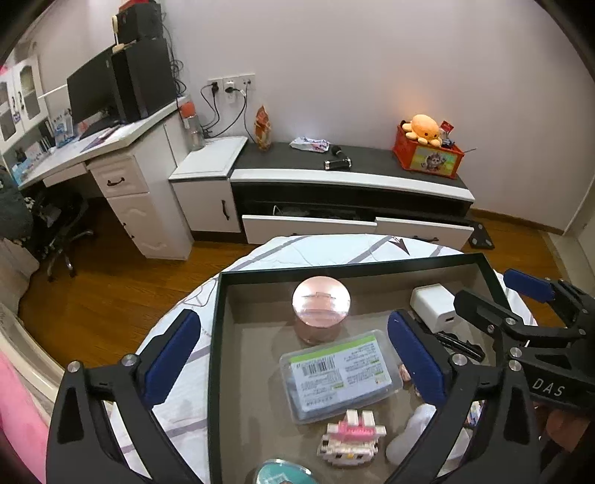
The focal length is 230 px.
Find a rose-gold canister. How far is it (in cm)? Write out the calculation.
Location: (321, 311)
Opposite edges: (293, 310), (348, 310)
Span in the image = 348 - 293 = 55 px
Physical span ≈ 4.1 cm
Depth = focal length × physical span / span in the image = 230 × 4.1 / 55 = 17.1 cm
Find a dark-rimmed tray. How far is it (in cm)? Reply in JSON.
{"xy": [219, 335], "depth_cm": 16.1}
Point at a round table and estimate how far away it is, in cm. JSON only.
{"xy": [297, 249], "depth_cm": 27.0}
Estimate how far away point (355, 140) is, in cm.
110.2
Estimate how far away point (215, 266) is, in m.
1.124
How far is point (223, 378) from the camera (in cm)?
14.9
